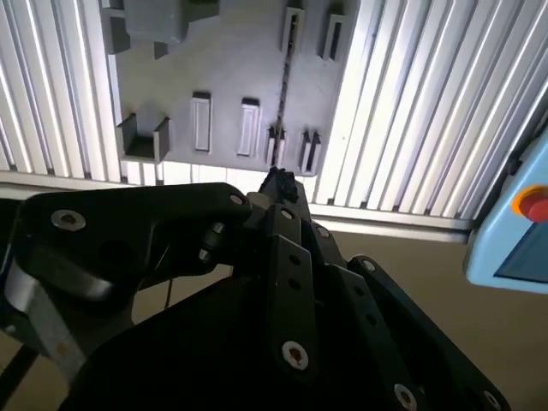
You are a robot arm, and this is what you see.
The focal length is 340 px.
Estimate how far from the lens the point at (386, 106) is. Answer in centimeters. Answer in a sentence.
Looking through the camera, the point at (386, 106) is about 33.9 cm away.
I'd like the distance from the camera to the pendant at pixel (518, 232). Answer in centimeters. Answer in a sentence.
The pendant at pixel (518, 232) is at a depth of 37.4 cm.
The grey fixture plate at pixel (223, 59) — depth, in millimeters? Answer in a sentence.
Looking through the camera, the grey fixture plate at pixel (223, 59) is about 306 mm away.
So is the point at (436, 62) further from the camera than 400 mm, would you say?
no
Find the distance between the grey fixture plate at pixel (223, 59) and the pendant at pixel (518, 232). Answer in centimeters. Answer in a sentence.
The straight-line distance between the grey fixture plate at pixel (223, 59) and the pendant at pixel (518, 232) is 36.5 cm.
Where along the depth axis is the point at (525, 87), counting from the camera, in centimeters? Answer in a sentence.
From the viewpoint of this photo, the point at (525, 87) is 32.9 cm away.
